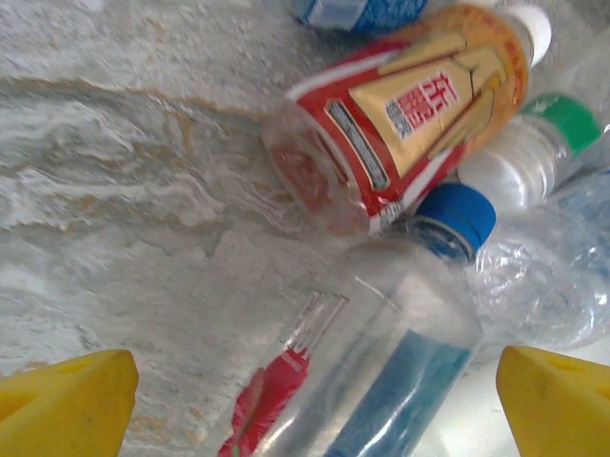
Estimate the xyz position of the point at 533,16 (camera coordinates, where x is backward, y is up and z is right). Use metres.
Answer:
(-0.159, 0.091, 0.096)

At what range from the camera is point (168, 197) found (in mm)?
153

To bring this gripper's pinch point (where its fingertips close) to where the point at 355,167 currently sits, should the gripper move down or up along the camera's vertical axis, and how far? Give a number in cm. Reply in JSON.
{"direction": "up", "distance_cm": 5.4}

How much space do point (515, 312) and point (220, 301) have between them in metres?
0.133

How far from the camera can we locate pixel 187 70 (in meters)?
0.160

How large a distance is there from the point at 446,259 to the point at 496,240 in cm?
3.4

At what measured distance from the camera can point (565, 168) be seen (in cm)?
16.7

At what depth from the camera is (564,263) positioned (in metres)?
0.170

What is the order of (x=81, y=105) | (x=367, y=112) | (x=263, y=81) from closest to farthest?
(x=367, y=112) < (x=81, y=105) < (x=263, y=81)

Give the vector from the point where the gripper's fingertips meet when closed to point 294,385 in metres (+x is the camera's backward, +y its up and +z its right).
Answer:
(-0.025, -0.014, -0.006)

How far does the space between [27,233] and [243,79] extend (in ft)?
0.349

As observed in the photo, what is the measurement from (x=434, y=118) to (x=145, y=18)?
5.04 inches

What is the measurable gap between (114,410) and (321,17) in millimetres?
154

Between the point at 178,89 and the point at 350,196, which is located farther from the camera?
the point at 178,89

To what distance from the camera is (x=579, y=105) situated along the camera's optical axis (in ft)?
0.548

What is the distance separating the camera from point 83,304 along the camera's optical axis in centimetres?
14.1

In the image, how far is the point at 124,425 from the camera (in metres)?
0.088

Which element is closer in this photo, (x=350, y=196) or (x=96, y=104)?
(x=350, y=196)

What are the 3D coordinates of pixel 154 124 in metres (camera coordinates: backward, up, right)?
(-0.155, 0.044, -0.064)

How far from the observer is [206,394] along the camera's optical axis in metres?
0.149

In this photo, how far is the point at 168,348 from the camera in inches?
5.80

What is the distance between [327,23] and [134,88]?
85mm

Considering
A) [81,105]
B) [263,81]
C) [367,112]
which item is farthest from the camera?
[263,81]

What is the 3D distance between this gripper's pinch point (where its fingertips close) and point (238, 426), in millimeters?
50

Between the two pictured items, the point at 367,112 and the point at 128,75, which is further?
the point at 128,75

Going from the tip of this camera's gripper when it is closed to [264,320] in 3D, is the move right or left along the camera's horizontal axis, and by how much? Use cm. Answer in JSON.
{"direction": "left", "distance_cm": 2.0}

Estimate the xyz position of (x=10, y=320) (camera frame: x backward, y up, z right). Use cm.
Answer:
(-13.4, -3.3, -10.8)
